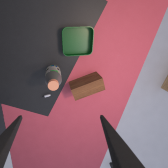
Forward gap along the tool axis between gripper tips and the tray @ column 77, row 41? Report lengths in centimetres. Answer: 29.6 cm.
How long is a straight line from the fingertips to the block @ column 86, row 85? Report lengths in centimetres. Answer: 25.3 cm.
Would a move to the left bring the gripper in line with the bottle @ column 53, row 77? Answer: Yes.
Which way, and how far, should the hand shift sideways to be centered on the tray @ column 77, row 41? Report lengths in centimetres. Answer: Right by 4.1 cm.
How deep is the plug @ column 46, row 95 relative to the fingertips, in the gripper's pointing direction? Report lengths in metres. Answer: 0.254 m.
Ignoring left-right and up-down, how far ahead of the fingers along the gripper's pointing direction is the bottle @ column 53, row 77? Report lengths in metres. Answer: 0.178 m.
